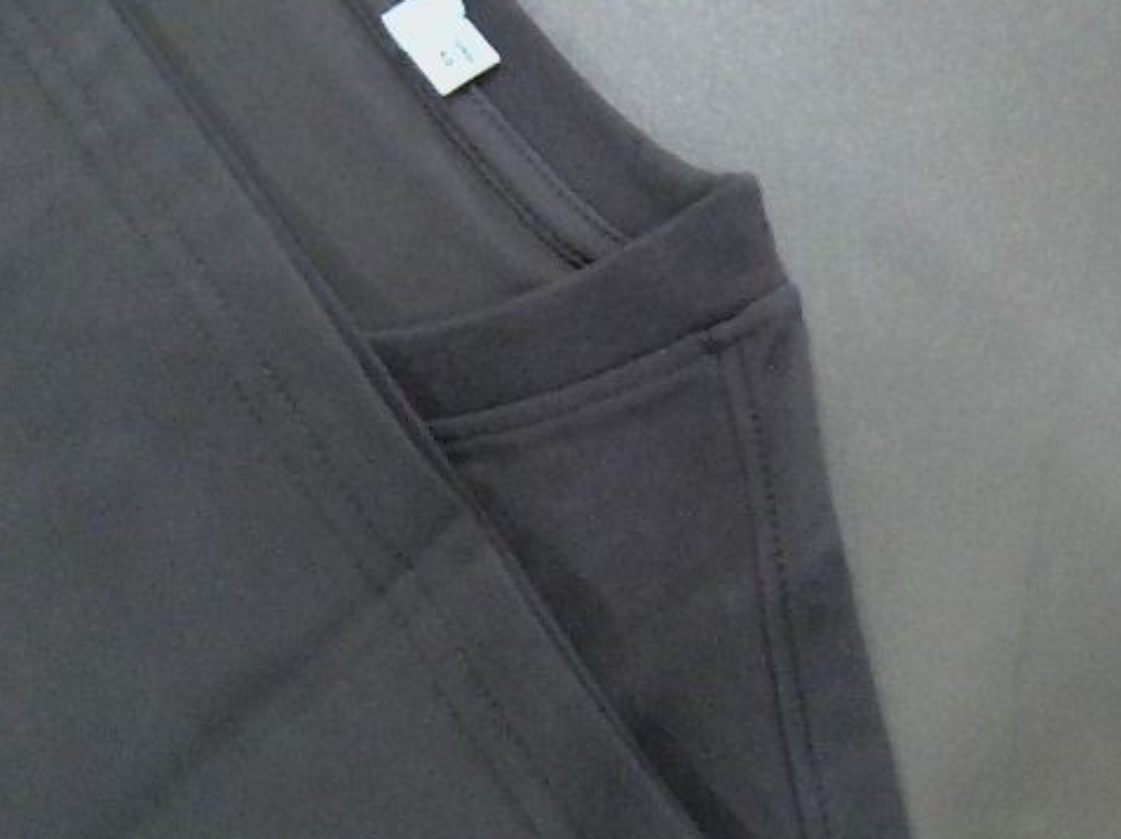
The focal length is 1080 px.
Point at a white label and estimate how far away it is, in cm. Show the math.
Pixel: (425, 24)
Opposite edges: (412, 57), (468, 19)
Span in the image = √((468 - 412)² + (57 - 19)²) = 68 px
Real span ≈ 1.2 cm
Depth = focal length · real span / span in the image = 1080 · 1.2 / 68 = 19.1 cm
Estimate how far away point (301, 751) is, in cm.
18.4
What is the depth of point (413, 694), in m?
0.181
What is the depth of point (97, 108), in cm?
19.9
